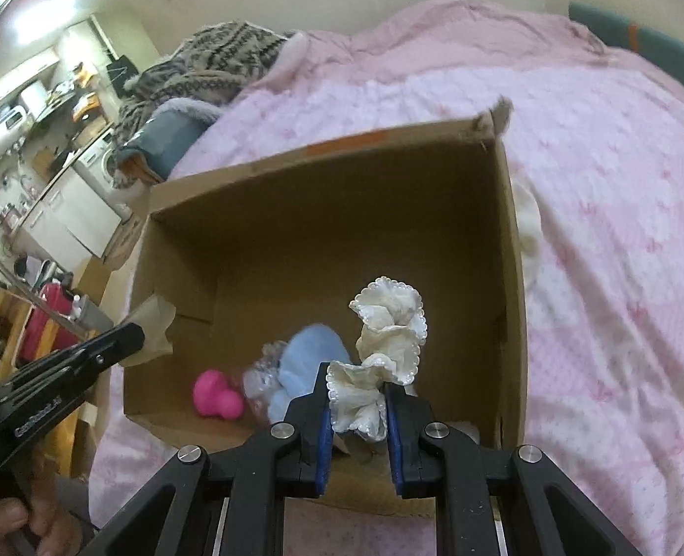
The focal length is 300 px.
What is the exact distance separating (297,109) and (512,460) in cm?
71.9

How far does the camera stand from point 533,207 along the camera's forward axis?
245 millimetres

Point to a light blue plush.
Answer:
(313, 355)

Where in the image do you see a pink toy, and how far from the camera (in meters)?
(217,394), 0.241 meters

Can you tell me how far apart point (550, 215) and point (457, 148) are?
19.1 centimetres

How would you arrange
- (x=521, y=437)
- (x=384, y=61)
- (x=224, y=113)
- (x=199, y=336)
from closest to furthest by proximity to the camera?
(x=521, y=437) → (x=199, y=336) → (x=224, y=113) → (x=384, y=61)

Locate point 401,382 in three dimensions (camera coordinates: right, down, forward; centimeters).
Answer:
(1.9, 3.4, 9.4)

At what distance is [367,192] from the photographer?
197 mm

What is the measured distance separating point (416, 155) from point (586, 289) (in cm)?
19.7

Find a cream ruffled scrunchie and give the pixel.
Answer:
[387, 335]

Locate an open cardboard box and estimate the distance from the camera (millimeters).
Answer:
[511, 261], 118 millimeters

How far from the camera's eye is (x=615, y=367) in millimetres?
160

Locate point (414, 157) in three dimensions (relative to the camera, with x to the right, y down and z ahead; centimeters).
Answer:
(3.9, -6.7, 15.5)

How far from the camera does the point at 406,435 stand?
7.5cm

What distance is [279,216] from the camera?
9.39 inches

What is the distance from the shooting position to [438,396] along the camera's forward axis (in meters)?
0.197

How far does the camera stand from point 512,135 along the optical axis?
13.96 inches

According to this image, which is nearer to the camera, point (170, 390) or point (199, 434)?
point (199, 434)

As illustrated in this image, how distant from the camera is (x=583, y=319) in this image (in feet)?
0.642

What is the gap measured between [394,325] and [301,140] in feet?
1.763

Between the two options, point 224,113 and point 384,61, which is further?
point 384,61
